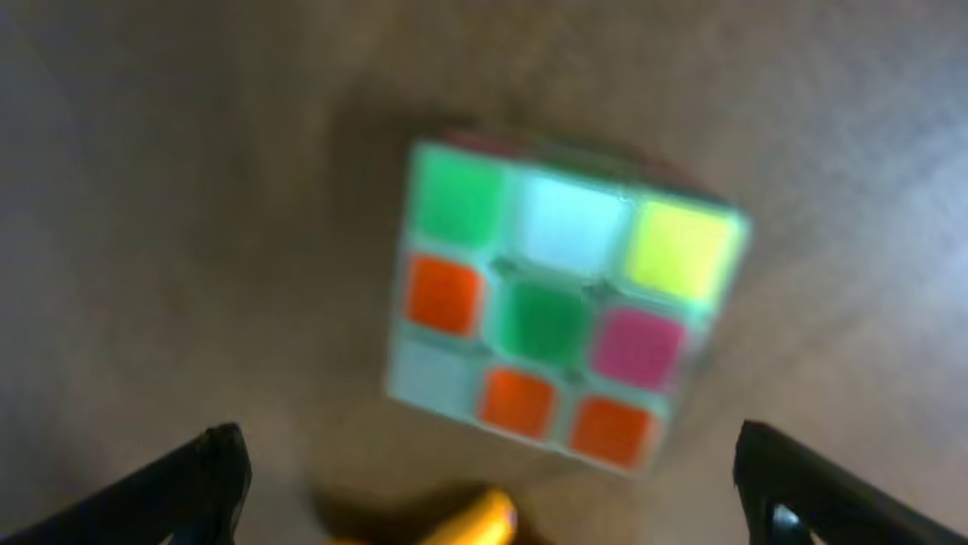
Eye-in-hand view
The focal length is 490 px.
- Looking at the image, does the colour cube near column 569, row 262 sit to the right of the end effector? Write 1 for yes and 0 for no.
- 1
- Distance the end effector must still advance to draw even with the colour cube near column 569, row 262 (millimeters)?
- Approximately 7 millimeters
